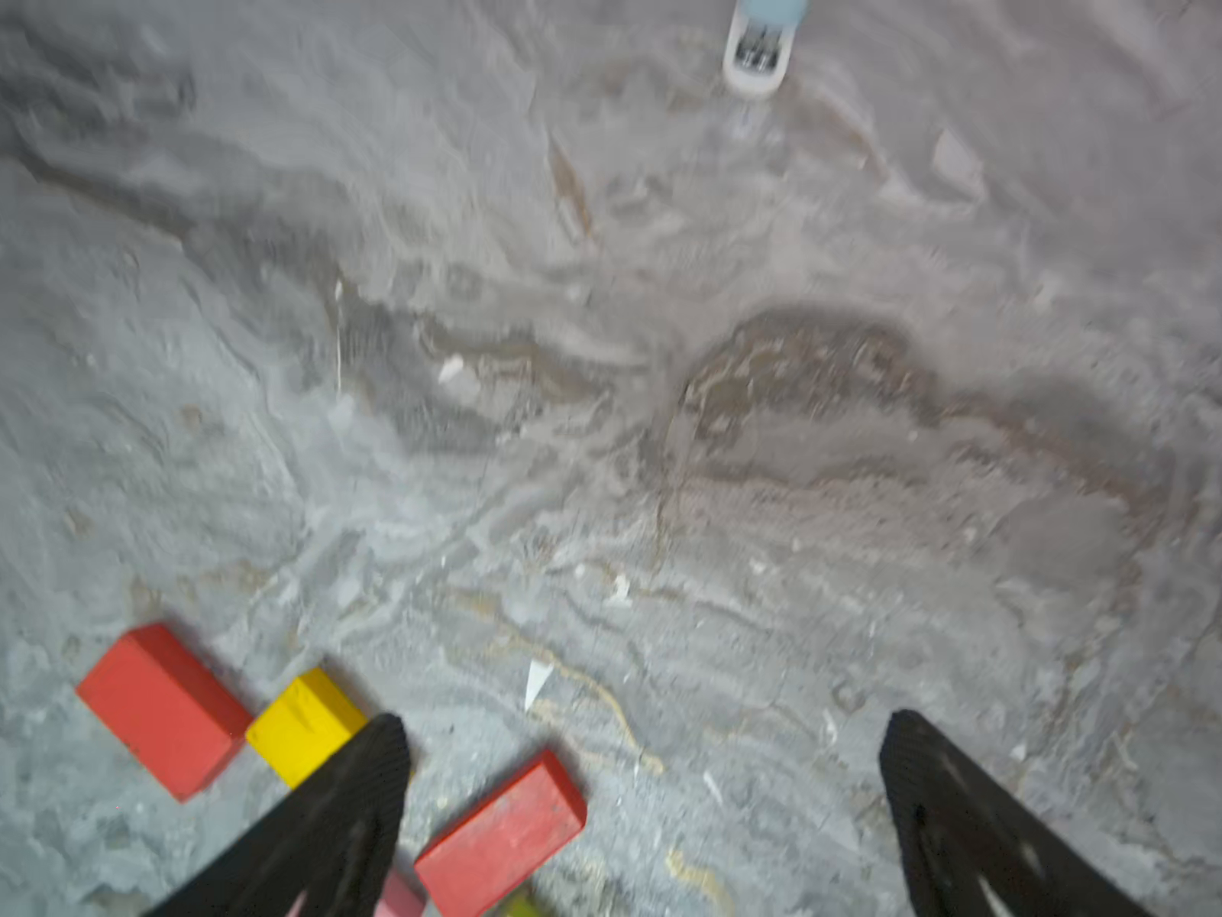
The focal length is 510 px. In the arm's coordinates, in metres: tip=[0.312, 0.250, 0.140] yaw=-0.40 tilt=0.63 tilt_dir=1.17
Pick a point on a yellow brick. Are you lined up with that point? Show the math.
Yellow brick: at (308, 720)
Spot straight below the gripper: (651, 631)
Error right in the picture ≈ -0.133 m
Error up in the picture ≈ -0.029 m
Picture right, in the arm's axes = (cos(yaw), sin(yaw)) = (cos(-0.40), sin(-0.40)) = (0.921, -0.389)
Picture up, in the arm's axes = (-sin(yaw), cos(yaw)) = (0.389, 0.921)
Move = error right × picture right + error up × picture up = -0.133 × (0.921, -0.389) + (-0.029) × (0.389, 0.921) = (-0.134, 0.025) m
Target = tip + move = (0.312, 0.250) + (-0.134, 0.025) = (0.178, 0.275) m
Length of the move = √((-0.134)² + 0.025²) = 0.136 m
Lined up (within 0.02 m)? 0.136 ≥ 0.02, so no
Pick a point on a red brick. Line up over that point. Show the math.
Red brick: at (151, 692)
Spot straight below the gripper: (651, 631)
Error right in the picture ≈ -0.195 m
Error up in the picture ≈ -0.019 m
Picture right, in the arm's axes = (cos(yaw), sin(yaw)) = (cos(-0.40), sin(-0.40)) = (0.921, -0.389)
Picture up, in the arm's axes = (-sin(yaw), cos(yaw)) = (0.389, 0.921)
Move = error right × picture right + error up × picture up = -0.195 × (0.921, -0.389) + (-0.019) × (0.389, 0.921) = (-0.187, 0.058) m
Target = tip + move = (0.312, 0.250) + (-0.187, 0.058) = (0.125, 0.308) m
Length of the move = √((-0.187)² + 0.058²) = 0.196 m
Already lined up (within 0.02 m)? 0.196 ≥ 0.02, so no
